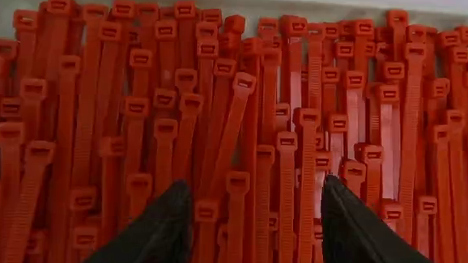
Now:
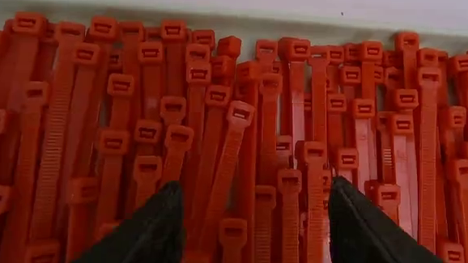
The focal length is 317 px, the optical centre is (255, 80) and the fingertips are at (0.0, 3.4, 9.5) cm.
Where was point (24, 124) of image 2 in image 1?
[62, 91]
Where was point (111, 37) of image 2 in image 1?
[130, 17]
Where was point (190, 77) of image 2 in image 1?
[200, 51]
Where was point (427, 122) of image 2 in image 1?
[412, 92]
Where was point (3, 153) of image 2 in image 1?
[46, 114]
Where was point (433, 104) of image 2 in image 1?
[418, 76]
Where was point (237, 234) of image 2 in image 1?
[241, 184]
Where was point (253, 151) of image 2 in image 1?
[256, 115]
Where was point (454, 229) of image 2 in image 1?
[430, 183]
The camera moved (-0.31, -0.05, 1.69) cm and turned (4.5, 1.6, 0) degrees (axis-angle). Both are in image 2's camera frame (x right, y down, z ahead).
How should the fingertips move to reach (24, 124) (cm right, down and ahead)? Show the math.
Match in image 1: (62, 91)
Lens distortion: small
Without the rotation = (62, 91) rotated by (-4.5, -1.6, 0) degrees = (48, 116)
Disparity in x = 48 − 24 = 24 px
Pixels from centre = 48 − 255 = -207 px
Depth = (focal length × move right − pixels from centre × move ahead) / disparity = (317 × (-0.31) − (-207) × 1.69) / 24 = (-98.27 − (-349.83)) / 24 = 251.56 / 24 = 10.5 cm
Right of the camera ≈ -7.8 cm
Down from the camera ≈ 1.5 cm
From the fingertips = (right, down, depth) − fingertips = (-7.8, 1.5, 10.5) − (0.0, 3.4, 9.5) = (-7.8, -1.9, 1.0) cm
Between the fingers? no
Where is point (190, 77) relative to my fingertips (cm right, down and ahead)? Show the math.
Match in image 1: (200, 51)
Lens distortion: small
Without the rotation = (200, 51) rotated by (-4.5, -1.6, 0) degrees = (191, 76)
Disparity in x = 191 − 190 = 1 px, too small to triangulate
Estimated depth ≈ 11.7 cm
Right of the camera = (x − centre x) × depth / focal length = (190 − 255) × 11.7 / 317 = -2.4 cm
Down from the camera = (y − centre y) × depth / focal length = (77 − 80) × 11.7 / 317 = -0.1 cm
From the fingertips = (right, down, depth) − fingertips = (-2.4, -0.1, 11.7) − (0.0, 3.4, 9.5) = (-2.4, -3.5, 2.2) cm
Between the fingers? no
